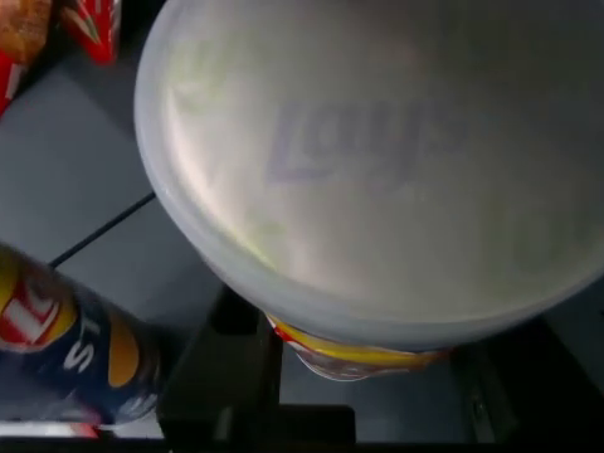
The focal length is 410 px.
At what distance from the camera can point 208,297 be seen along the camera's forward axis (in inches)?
12.20

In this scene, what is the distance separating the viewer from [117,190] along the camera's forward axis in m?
0.356

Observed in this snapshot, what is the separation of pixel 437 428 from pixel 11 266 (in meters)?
0.249

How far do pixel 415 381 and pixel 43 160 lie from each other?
13.93 inches

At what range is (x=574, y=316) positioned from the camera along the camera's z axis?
0.295m

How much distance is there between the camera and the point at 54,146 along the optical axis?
378mm

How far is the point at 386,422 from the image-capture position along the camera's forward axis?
0.265m

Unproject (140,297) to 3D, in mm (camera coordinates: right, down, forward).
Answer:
(-118, 53, 312)

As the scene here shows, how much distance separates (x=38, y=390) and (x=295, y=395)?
15.4cm

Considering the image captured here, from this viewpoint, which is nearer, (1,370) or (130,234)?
(1,370)

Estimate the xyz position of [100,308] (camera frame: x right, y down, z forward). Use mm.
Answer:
(-92, 38, 195)

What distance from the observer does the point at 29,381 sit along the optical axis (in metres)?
0.152

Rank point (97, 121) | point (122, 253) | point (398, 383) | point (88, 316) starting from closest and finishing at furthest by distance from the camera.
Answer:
point (88, 316) < point (398, 383) < point (122, 253) < point (97, 121)

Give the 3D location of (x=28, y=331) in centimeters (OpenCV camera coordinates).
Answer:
(-9.2, 3.6, 14.5)

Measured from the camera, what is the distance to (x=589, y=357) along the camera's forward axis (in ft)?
0.925

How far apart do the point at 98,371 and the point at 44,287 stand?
0.169 ft

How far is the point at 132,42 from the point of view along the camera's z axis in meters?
0.437

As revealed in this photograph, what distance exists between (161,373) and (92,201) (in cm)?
16.8

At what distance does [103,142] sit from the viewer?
380 mm

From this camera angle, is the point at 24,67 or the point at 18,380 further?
the point at 24,67

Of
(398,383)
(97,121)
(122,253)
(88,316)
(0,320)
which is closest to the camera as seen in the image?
(0,320)

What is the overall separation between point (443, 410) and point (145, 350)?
0.623 ft

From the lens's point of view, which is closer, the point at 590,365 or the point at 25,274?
the point at 25,274
